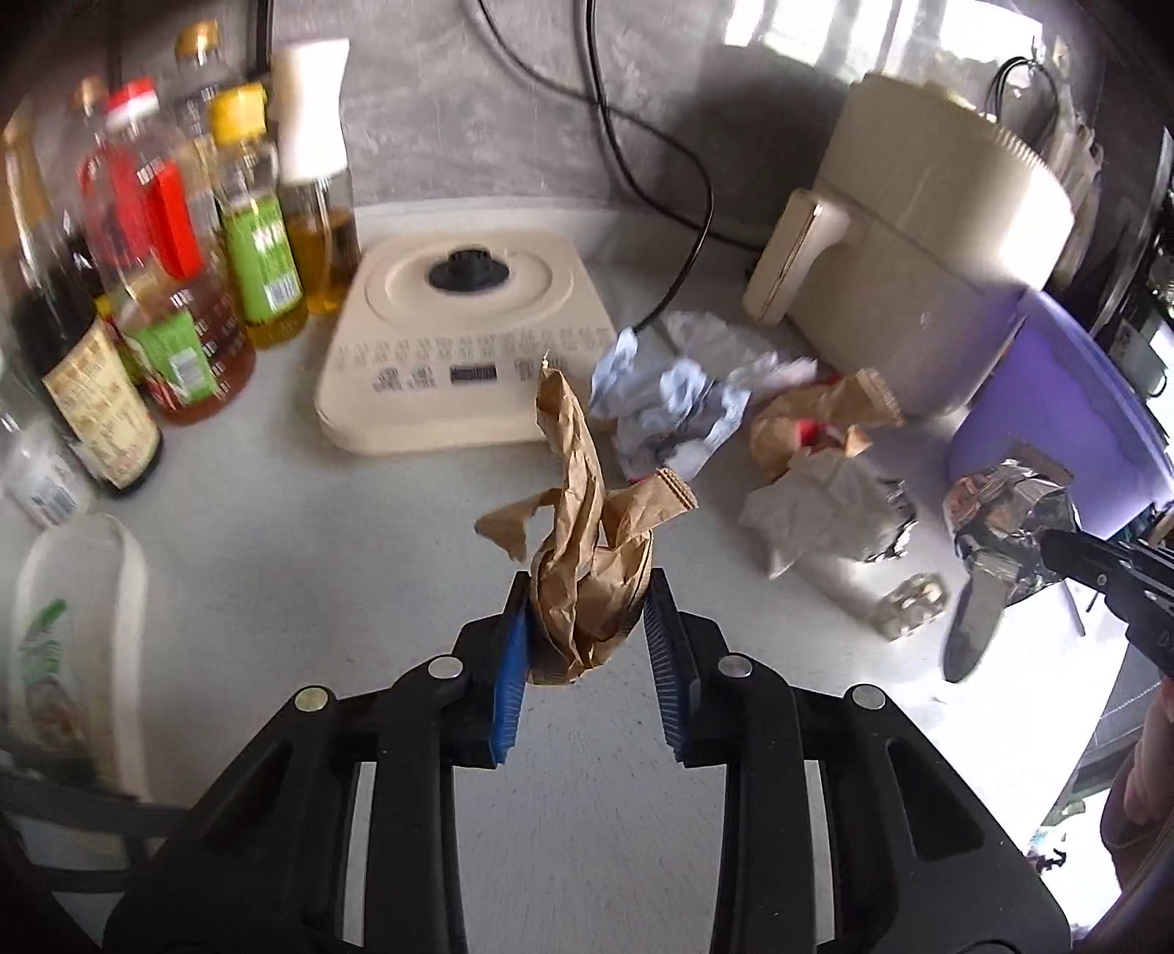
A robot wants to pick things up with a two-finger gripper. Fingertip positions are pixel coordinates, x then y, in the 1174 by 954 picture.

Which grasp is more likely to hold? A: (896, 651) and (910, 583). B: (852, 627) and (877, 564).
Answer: A

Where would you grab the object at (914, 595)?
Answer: [[878, 575], [916, 653]]

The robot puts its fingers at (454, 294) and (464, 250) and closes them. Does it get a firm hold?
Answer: Yes

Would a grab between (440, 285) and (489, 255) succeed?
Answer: Yes

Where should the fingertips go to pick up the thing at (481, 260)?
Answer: [[431, 276], [498, 261]]

